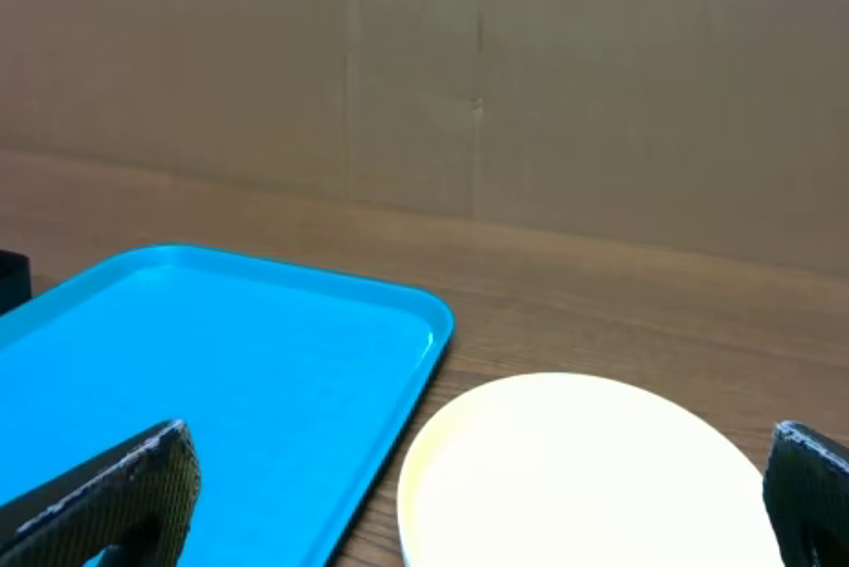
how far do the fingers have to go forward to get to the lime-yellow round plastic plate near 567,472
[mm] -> Around 171 mm
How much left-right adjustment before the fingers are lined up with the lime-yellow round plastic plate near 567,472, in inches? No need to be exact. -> 2 in to the right
